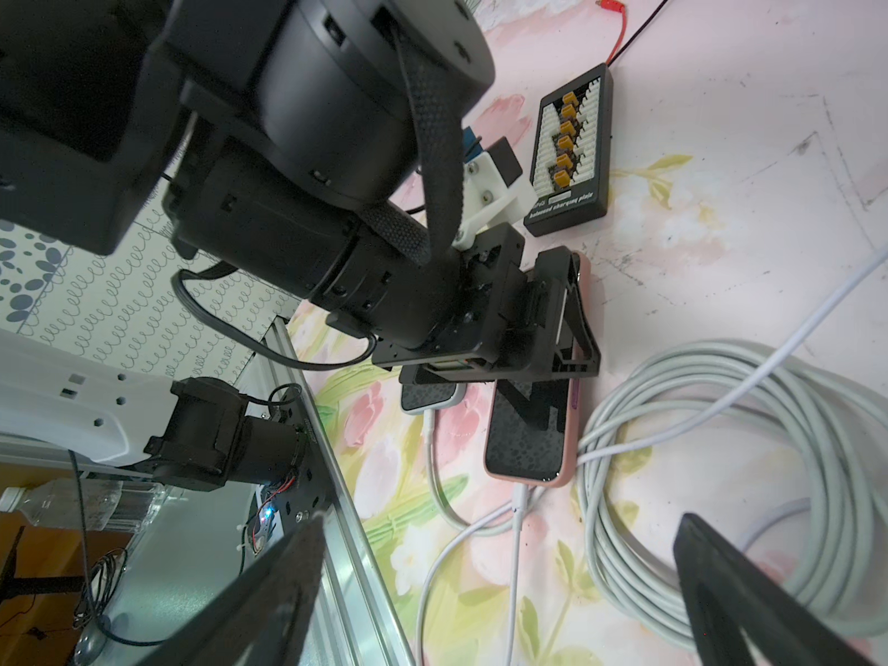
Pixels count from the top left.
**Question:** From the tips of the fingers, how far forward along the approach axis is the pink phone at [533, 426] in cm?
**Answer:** 11.8 centimetres

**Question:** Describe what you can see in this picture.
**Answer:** A black robot arm reaches over a table with a worn floral covering, its gripper at a pink-edged phone-like device, with a coil of pale grey cable, a black charging board with yellow connectors and part of another robot arm nearby.

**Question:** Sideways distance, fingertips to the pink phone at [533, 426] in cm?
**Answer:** 2.3 centimetres to the right

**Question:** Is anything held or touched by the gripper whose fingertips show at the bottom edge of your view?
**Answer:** No, the dark fingertips at the bottom edge are apart with nothing gripped between them.

